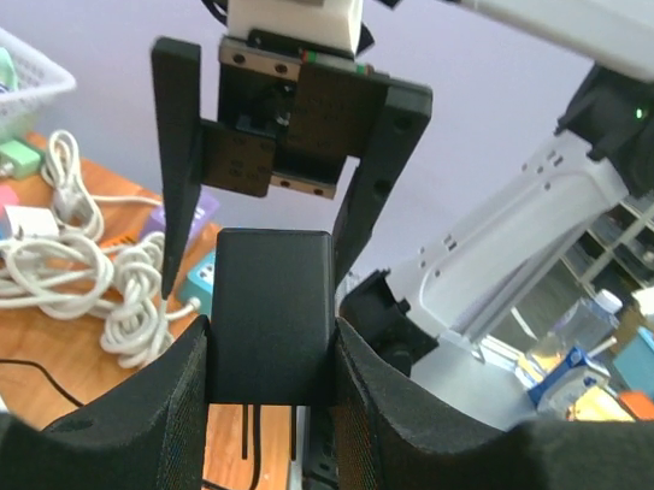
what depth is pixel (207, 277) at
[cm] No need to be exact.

Approximately 56 centimeters

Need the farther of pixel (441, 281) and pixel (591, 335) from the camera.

Pixel (591, 335)

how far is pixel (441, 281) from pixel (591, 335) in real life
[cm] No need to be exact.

Approximately 45 centimeters

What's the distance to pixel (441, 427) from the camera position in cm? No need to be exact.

Approximately 7 centimeters

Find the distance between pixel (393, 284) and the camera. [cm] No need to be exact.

Approximately 48 centimeters

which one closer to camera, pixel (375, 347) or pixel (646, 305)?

Pixel (375, 347)

